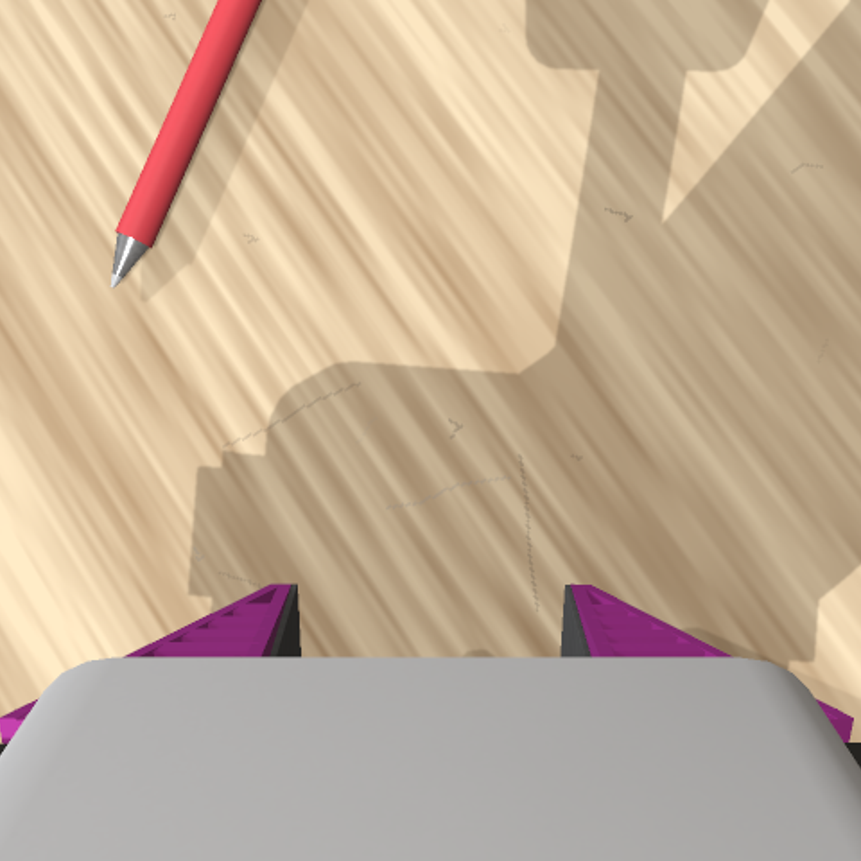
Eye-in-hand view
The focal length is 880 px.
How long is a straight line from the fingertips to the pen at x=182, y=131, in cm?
The pen at x=182, y=131 is 10.8cm away.
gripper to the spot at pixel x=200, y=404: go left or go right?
Left.
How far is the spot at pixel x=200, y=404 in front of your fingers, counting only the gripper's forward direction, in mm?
38mm or so.
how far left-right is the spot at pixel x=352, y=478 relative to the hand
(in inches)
I'd say 0.6in to the left.
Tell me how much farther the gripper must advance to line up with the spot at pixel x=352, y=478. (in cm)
2.7cm more.
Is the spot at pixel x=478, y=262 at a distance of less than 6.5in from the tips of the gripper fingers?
yes
